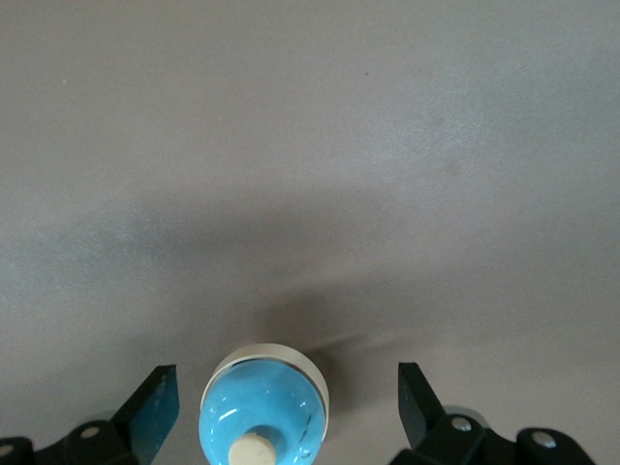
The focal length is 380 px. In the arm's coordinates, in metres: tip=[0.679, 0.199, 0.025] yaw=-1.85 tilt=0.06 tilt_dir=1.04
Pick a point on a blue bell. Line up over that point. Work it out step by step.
Blue bell: at (263, 411)
Going straight down, the gripper lands at: (293, 348)
Error right in the picture: about -0.010 m
Error up in the picture: about -0.015 m
Picture right, in the arm's axes = (cos(yaw), sin(yaw)) = (cos(-1.85), sin(-1.85)) = (-0.276, -0.961)
Picture up, in the arm's axes = (-sin(yaw), cos(yaw)) = (0.961, -0.276)
Move = error right * picture right + error up * picture up = -0.010 * (-0.276, -0.961) + (-0.015) * (0.961, -0.276) = (-0.012, 0.014) m
Goal = tip + move = (0.679, 0.199) + (-0.012, 0.014) = (0.667, 0.213) m
Length of the move = sqrt((-0.012)^2 + 0.014^2) = 0.018 m
Already lined up (within 0.02 m)? 0.018 < 0.02, so yes
